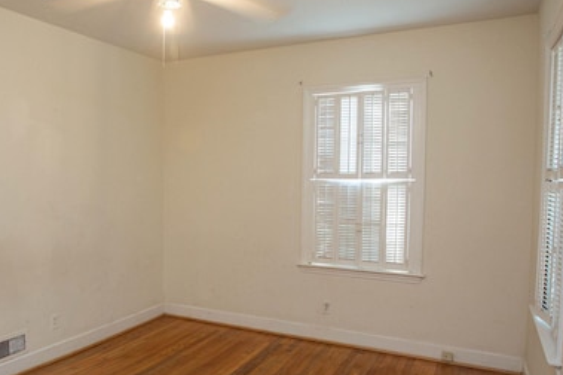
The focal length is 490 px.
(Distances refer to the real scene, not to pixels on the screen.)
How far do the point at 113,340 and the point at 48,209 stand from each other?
141cm

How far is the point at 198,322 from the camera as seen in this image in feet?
16.3

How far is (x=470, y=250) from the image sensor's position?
412 centimetres

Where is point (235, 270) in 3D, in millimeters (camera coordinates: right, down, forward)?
(-477, 837, 4894)

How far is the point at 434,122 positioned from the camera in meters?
4.22

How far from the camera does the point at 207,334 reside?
4.61 meters

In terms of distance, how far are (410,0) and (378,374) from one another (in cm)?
272

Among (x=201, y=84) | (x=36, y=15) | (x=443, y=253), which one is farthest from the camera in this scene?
(x=201, y=84)

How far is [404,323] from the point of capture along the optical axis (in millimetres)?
4309

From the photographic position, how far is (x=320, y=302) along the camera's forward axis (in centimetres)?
458

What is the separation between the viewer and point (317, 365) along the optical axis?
3972 mm

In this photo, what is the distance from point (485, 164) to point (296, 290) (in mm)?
1919

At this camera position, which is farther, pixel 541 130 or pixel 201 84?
pixel 201 84

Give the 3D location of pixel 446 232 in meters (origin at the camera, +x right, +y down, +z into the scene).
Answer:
(1.31, 0.38, 4.19)

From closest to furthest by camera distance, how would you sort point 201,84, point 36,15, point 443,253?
point 36,15
point 443,253
point 201,84

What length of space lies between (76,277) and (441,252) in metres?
3.06

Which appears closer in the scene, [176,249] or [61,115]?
[61,115]

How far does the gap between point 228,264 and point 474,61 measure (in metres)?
2.80

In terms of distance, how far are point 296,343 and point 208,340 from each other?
0.81 meters

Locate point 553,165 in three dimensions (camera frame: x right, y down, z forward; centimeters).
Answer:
(143, -11, 288)

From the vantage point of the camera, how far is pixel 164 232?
5169 mm

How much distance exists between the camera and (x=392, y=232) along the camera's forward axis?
4343 mm
